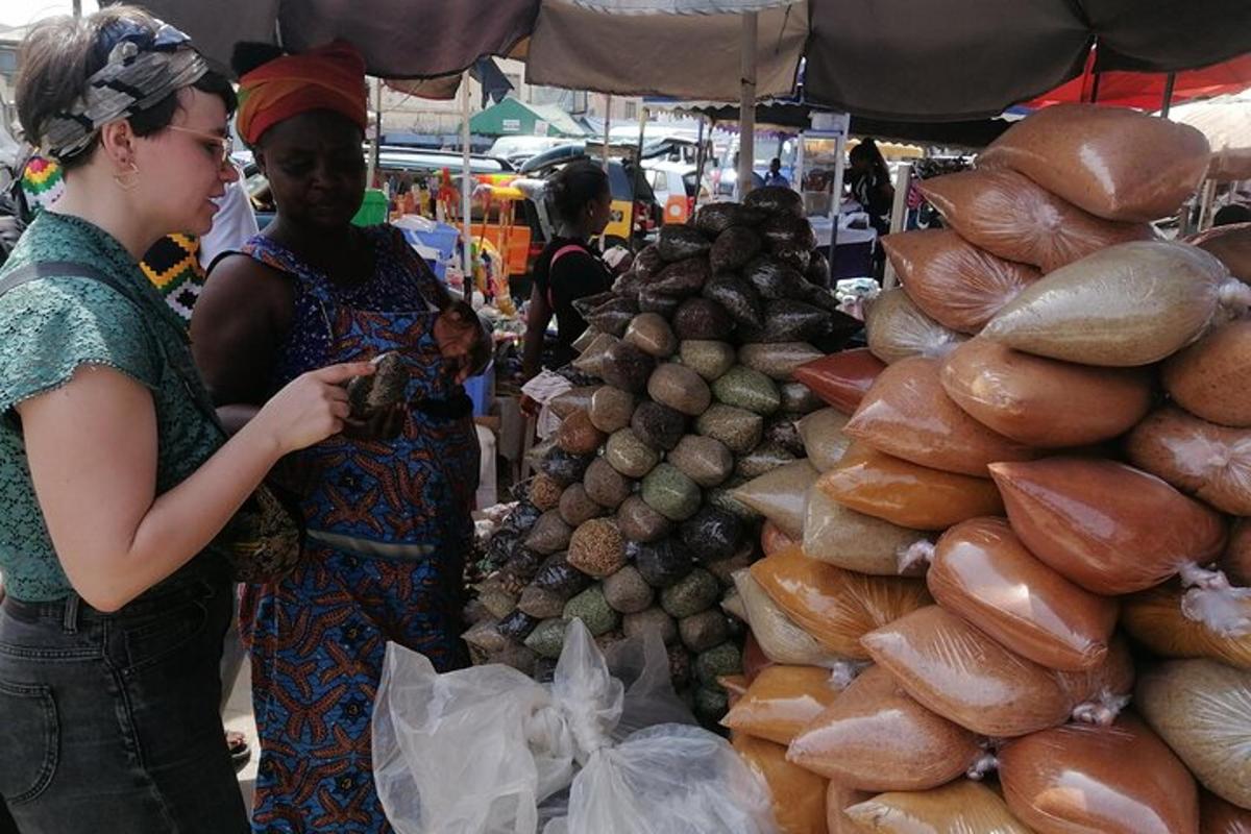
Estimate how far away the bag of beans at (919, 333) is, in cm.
144.2
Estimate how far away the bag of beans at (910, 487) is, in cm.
124.8
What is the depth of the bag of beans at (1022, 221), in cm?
130.4
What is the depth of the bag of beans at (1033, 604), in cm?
105.5
